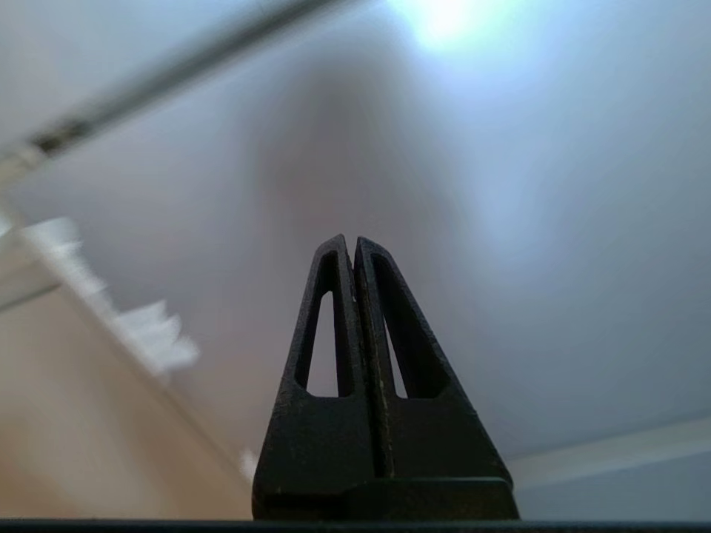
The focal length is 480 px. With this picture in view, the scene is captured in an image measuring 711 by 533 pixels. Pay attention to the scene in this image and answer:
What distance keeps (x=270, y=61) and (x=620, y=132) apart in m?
0.19

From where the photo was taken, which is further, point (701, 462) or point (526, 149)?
point (701, 462)

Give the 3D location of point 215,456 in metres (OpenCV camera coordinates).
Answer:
(-0.167, 0.225, 0.555)

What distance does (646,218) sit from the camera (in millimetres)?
303

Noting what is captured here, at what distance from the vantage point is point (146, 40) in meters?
0.23

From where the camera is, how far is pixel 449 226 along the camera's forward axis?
0.30m

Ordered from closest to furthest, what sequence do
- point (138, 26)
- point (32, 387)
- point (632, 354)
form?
point (138, 26)
point (632, 354)
point (32, 387)

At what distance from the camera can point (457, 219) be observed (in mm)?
301

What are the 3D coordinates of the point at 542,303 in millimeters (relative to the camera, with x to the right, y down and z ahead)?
(125, 25, 337)

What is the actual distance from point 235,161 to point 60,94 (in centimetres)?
9.9

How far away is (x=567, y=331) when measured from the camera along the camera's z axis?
1.150 feet

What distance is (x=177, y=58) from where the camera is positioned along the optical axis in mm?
242

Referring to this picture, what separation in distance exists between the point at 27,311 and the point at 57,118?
269 mm

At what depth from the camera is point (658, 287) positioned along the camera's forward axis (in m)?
0.33

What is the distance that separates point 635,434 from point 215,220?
39.5 centimetres

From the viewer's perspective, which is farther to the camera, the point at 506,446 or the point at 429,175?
the point at 506,446

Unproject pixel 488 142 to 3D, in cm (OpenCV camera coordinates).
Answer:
(7.3, -6.9, 27.6)

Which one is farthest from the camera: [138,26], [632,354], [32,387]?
[32,387]

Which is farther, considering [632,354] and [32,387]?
[32,387]

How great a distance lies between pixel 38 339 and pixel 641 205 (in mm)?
525

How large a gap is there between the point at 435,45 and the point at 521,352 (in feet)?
0.73

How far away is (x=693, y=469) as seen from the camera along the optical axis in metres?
0.43

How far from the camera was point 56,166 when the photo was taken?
0.904 ft
